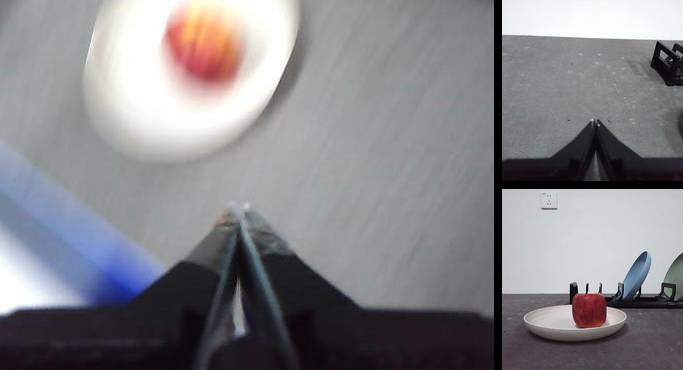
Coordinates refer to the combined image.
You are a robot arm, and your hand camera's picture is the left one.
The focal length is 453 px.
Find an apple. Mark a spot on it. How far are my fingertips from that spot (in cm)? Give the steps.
Where the fingertips would meet: pixel (239, 219), depth ~ 13.4 cm
Apple: pixel (204, 43), depth ~ 40.4 cm
Ahead = object depth - fingertip depth = 40.4 - 13.4 = 27.0 cm
Right of the fingertips ~ -3.2 cm
Down from the fingertips ~ -10.4 cm
Total distance = sqrt(ahead**2 + right**2 + down**2) = sqrt(27.0**2 + (-3.2)**2 + (-10.4)**2) = 29.1 cm
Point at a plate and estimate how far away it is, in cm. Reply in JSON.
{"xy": [150, 107], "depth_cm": 45.2}
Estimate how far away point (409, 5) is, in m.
0.457
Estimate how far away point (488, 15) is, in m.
0.438
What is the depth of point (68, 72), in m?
0.488
